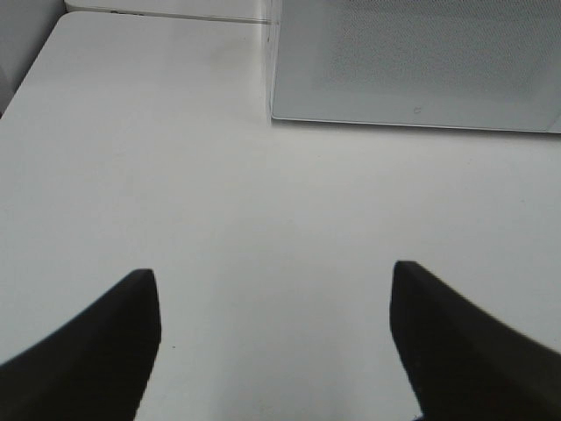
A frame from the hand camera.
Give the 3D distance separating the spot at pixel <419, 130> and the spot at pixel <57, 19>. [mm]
582

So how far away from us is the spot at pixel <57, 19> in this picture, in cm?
69.3

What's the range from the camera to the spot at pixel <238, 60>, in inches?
25.4

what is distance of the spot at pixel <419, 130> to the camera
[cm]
56.8

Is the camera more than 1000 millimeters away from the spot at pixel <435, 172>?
Nope

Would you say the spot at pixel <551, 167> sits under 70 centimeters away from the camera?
Yep

